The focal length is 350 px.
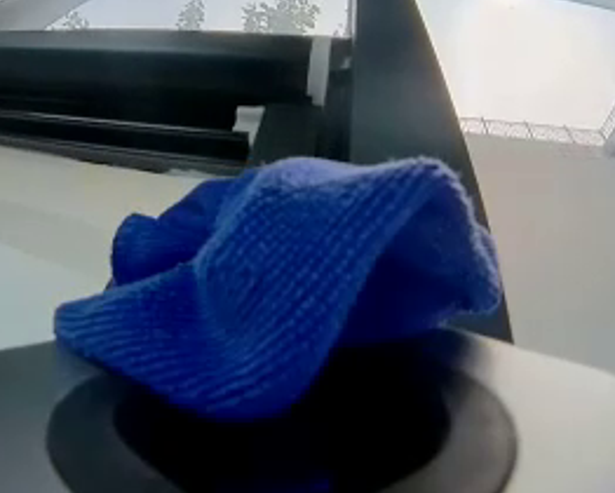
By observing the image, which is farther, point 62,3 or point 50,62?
point 62,3

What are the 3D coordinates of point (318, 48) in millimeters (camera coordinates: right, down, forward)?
(7, -115, 184)

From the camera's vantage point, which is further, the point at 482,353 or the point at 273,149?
the point at 273,149

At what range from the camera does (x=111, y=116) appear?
0.203m

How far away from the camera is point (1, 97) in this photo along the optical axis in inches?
8.12

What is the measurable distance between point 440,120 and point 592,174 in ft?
0.758

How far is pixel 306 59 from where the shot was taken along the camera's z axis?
182mm

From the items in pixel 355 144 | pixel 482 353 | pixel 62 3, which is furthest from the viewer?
pixel 62 3

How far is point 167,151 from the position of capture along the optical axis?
0.200 metres

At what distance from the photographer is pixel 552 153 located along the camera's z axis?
0.993 feet

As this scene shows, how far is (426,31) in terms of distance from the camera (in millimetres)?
231

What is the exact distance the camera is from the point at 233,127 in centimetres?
19.7

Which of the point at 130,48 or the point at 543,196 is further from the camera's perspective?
the point at 543,196

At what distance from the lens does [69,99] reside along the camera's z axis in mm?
201

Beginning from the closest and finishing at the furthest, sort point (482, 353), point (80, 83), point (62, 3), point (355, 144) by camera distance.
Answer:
1. point (482, 353)
2. point (355, 144)
3. point (80, 83)
4. point (62, 3)

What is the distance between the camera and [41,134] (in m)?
0.202

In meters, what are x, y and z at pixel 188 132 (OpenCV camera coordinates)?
(-0.071, -0.065, 0.195)

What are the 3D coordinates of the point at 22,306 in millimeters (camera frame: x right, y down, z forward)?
(-193, 54, 212)

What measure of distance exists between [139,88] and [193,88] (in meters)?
0.038

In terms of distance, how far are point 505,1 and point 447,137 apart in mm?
948

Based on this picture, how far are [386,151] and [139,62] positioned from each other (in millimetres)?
162

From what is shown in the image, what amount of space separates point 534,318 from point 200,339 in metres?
0.227
